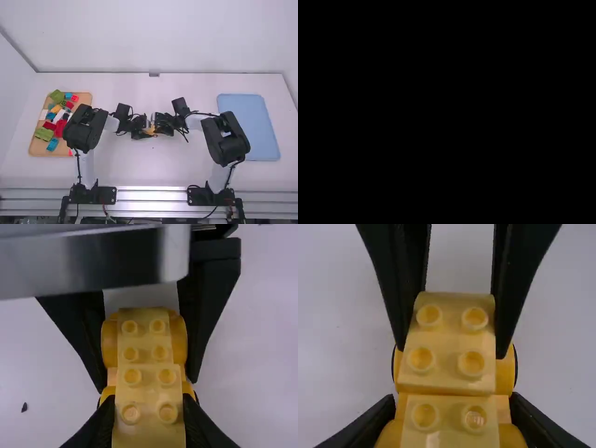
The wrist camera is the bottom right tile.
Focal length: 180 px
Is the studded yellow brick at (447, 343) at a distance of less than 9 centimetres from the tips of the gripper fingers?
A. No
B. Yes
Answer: B
